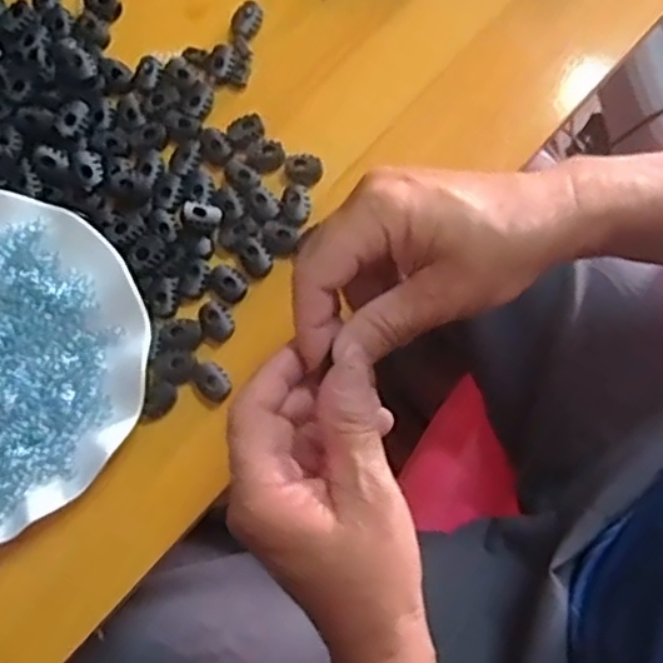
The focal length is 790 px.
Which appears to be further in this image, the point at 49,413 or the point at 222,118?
the point at 222,118

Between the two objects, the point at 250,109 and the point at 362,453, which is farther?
the point at 250,109

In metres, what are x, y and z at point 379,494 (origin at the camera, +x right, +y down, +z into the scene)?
(0.020, 0.068, 0.329)

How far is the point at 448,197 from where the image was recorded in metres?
0.333

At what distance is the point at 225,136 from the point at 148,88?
58 millimetres

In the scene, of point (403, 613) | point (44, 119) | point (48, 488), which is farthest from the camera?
point (44, 119)

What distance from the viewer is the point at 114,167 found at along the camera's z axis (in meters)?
0.469

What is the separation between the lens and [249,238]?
0.454 metres

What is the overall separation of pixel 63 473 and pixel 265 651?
16.4 centimetres

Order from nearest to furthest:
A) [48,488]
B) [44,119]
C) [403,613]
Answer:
1. [403,613]
2. [48,488]
3. [44,119]

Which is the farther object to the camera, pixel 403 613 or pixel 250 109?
pixel 250 109

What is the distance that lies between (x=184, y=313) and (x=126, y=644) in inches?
7.81

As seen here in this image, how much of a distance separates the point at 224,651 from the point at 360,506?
20.2 cm

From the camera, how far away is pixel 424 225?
1.083 ft

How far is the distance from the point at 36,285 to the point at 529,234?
269 millimetres

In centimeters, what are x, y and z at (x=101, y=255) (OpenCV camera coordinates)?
(-12.6, -4.1, 44.5)

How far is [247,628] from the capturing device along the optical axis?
47.5 centimetres

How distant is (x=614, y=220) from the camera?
0.336m

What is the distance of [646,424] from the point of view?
0.472m

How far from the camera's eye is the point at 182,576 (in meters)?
0.479

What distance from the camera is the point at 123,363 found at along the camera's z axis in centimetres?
43.2

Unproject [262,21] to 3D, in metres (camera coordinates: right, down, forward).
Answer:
(-0.041, -0.187, 0.487)

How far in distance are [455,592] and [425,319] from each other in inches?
10.31
